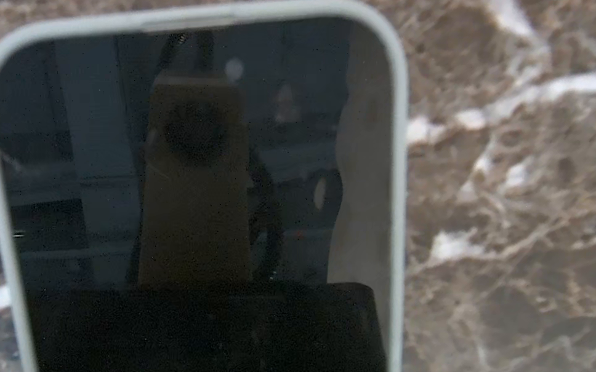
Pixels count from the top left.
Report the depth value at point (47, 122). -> The camera is 2.6in from point (47, 122).
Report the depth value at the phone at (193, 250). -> The camera is 3.1in from the phone at (193, 250).
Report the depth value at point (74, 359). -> The camera is 2.9in from point (74, 359).
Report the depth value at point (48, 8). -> The camera is 2.9in from point (48, 8).
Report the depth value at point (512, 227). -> The camera is 4.0in from point (512, 227).
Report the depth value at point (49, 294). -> The camera is 2.8in from point (49, 294).
